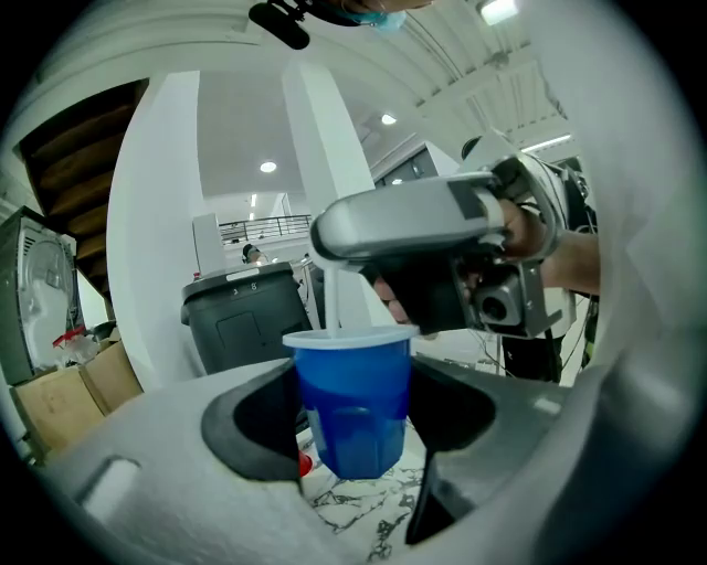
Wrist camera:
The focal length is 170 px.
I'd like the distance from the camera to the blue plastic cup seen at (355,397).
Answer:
0.077 metres
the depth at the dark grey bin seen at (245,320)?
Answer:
0.580 metres
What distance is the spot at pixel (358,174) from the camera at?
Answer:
0.590 metres
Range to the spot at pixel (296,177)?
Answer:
4.382 metres
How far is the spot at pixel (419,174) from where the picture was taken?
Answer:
4.278 metres
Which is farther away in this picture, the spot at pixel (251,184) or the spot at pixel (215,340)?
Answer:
the spot at pixel (251,184)
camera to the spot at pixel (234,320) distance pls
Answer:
0.553 metres
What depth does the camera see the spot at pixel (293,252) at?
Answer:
4.537 metres
